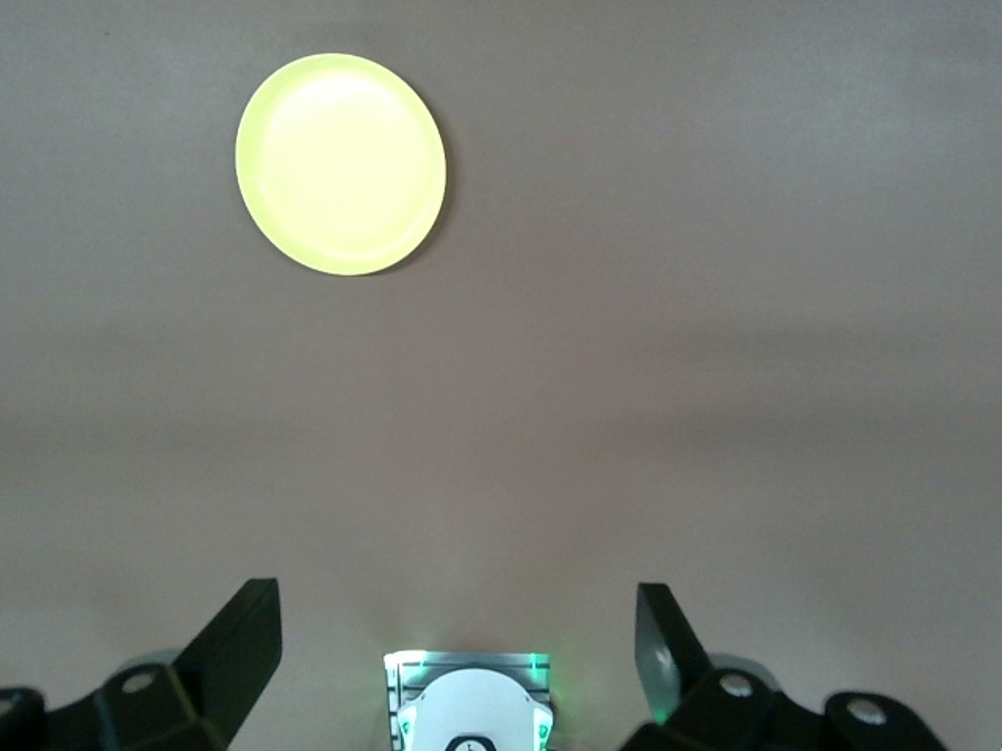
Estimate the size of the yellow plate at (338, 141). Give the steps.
Actual span ≈ 18.4 cm
Edge pixels: (341, 55), (341, 273)
Span in the image = 273 - 55 = 218 px
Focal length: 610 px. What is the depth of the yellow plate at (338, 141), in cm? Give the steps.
Distance = focal length · actual span / span in the image = 610 · 18.4 / 218 = 51.5 cm
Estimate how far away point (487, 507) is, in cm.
65.3
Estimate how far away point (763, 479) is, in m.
0.640
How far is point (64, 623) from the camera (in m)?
0.706
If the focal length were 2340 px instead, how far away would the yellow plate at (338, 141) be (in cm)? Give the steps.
Distance = focal length · actual span / span in the image = 2340 · 18.4 / 218 = 197.5 cm
